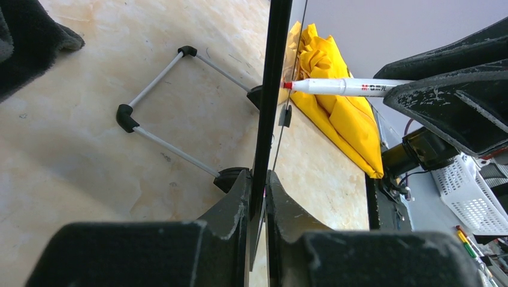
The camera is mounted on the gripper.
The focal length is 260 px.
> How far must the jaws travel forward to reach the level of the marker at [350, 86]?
approximately 3.3 centimetres
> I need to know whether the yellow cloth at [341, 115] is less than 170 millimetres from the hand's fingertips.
no
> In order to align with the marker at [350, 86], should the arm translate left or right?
right
